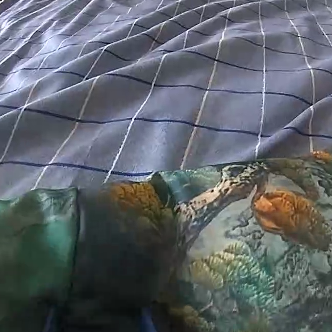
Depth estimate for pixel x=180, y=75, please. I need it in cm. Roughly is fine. 29 cm
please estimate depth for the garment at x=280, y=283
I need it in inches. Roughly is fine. 4 in
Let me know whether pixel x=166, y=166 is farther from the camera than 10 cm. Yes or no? yes
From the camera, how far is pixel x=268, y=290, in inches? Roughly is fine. 4 in
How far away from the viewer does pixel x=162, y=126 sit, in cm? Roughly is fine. 25 cm
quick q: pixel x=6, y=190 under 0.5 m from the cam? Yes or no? yes
